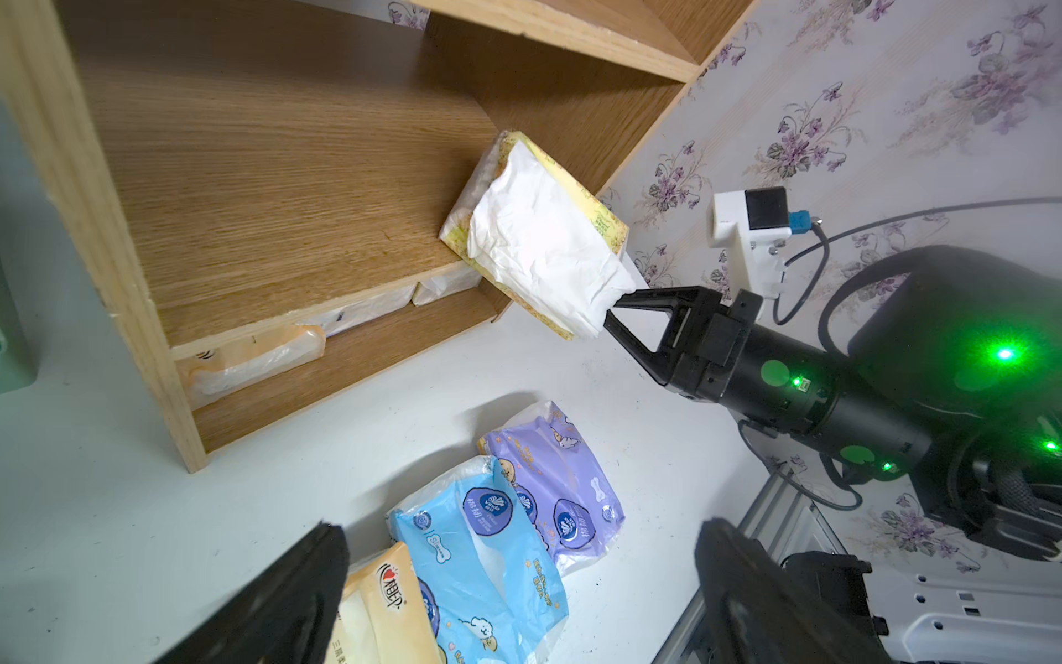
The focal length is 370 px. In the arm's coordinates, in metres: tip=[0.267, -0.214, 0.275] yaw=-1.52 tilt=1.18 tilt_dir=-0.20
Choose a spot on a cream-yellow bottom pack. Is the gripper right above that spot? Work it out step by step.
Cream-yellow bottom pack: pixel (381, 632)
Spot straight below the gripper: (358, 591)
Gap right in the picture ≈ 0.020 m
Gap up in the picture ≈ -0.021 m
Picture right, in the arm's axes = (cos(yaw), sin(yaw)) = (cos(-1.52), sin(-1.52)) = (0.051, -0.999)
Picture up, in the arm's axes = (-sin(yaw), cos(yaw)) = (0.999, 0.051)
Move = gap right × picture right + gap up × picture up = 0.020 × (0.051, -0.999) + (-0.021) × (0.999, 0.051) = (-0.020, -0.021) m
New position = tip + move = (0.267, -0.214) + (-0.020, -0.021) = (0.247, -0.235) m
Distance to move = √((-0.020)² + (-0.021)²) = 0.029 m
Lined up (within 0.02 m)? 0.029 ≥ 0.02, so no
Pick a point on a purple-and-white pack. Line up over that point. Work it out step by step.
Purple-and-white pack: pixel (566, 494)
Spot straight below the gripper: (358, 591)
Gap right in the picture ≈ 0.171 m
Gap up in the picture ≈ 0.077 m
Picture right, in the arm's axes = (cos(yaw), sin(yaw)) = (cos(-1.52), sin(-1.52)) = (0.051, -0.999)
Picture up, in the arm's axes = (-sin(yaw), cos(yaw)) = (0.999, 0.051)
Move = gap right × picture right + gap up × picture up = 0.171 × (0.051, -0.999) + 0.077 × (0.999, 0.051) = (0.086, -0.167) m
New position = tip + move = (0.267, -0.214) + (0.086, -0.167) = (0.353, -0.381) m
Distance to move = √(0.086² + (-0.167)²) = 0.188 m
Lined up before the move (within 0.02 m)? 0.188 ≥ 0.02, so no
